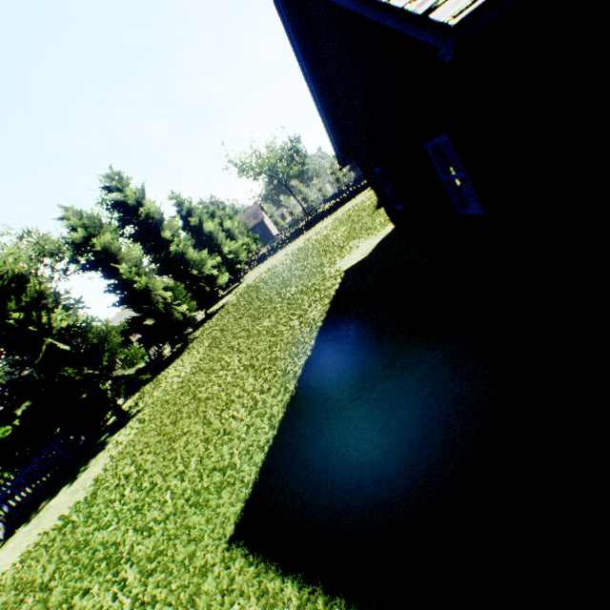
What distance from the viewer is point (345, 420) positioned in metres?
4.48

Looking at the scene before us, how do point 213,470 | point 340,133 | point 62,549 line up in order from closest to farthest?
1. point 213,470
2. point 62,549
3. point 340,133

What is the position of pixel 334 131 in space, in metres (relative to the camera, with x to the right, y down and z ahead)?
(1.07, -6.38, 11.19)

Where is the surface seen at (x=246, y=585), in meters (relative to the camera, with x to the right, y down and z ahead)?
(-0.62, 2.99, 3.25)

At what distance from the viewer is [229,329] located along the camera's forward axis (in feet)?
51.3

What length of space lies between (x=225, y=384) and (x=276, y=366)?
2372 mm

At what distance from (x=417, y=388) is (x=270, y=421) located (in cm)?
288

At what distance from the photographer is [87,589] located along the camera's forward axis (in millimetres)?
4828

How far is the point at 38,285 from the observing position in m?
11.5

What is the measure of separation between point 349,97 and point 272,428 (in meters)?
8.77

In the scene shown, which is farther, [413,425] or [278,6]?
[278,6]

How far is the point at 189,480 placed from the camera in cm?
571

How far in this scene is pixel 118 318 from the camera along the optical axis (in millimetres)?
51531

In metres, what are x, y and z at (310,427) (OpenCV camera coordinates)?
(0.08, 1.98, 4.94)

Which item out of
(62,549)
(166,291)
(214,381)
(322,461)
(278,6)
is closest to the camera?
(322,461)

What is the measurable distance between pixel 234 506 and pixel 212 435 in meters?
2.57

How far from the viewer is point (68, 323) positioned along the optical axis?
39.7 ft

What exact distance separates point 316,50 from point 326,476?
10566 millimetres

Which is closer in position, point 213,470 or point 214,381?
point 213,470

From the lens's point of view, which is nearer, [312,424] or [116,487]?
[312,424]

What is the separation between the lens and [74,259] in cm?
4028

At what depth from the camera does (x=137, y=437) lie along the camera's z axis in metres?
9.84

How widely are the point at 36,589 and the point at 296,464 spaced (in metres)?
6.03
